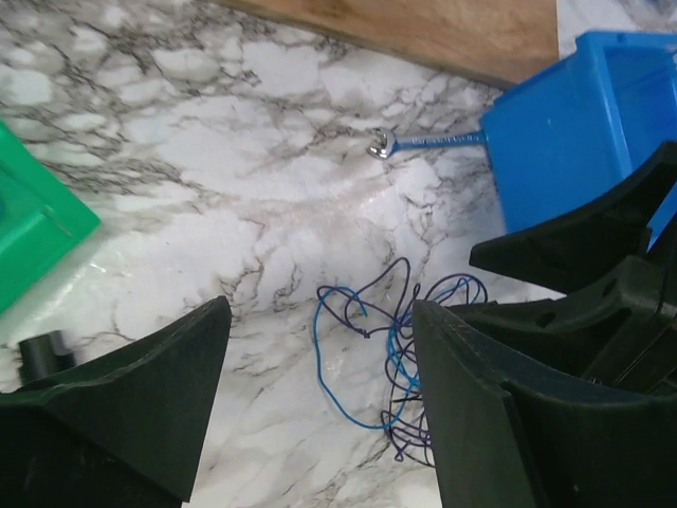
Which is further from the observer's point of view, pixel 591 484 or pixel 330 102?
pixel 330 102

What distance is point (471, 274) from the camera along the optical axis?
0.352 m

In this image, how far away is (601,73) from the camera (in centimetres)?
26.1

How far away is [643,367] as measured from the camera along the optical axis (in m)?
0.160

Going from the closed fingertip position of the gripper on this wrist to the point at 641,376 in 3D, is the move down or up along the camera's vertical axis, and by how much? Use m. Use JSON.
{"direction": "down", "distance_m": 0.028}

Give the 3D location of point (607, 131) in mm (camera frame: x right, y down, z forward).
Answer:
(172, -82, 264)

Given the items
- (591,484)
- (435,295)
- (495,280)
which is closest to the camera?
(591,484)

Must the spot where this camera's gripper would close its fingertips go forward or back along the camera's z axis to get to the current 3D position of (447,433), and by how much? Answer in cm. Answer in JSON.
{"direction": "back", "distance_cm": 4.1}

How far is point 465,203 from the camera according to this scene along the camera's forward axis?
1.173 feet

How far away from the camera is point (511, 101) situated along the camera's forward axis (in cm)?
33.2

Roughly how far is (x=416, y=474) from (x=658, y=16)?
2.000 ft

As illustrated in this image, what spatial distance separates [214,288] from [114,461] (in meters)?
0.197

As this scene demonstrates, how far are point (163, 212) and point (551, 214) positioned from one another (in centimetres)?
28.4

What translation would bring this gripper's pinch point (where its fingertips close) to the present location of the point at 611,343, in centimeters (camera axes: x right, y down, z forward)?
(10.7, 1.3, 0.3)

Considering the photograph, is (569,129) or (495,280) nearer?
(569,129)

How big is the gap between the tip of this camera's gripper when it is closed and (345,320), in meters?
0.155

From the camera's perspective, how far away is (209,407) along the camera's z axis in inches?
5.13

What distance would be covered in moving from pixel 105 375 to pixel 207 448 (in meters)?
0.204

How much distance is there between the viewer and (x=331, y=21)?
1.004 feet

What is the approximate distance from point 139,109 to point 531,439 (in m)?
0.277

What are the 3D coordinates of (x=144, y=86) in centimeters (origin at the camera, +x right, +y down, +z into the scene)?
(-12.5, -10.9, 26.0)

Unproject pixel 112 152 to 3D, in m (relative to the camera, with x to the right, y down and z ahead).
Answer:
(-0.139, -0.064, 0.249)

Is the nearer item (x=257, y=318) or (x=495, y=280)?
(x=257, y=318)

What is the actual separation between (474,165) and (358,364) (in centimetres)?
20.2

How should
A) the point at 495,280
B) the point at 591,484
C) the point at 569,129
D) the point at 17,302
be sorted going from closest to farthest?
the point at 591,484 → the point at 17,302 → the point at 569,129 → the point at 495,280

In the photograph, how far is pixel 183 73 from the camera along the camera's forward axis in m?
0.270

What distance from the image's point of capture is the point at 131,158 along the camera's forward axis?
0.830 feet
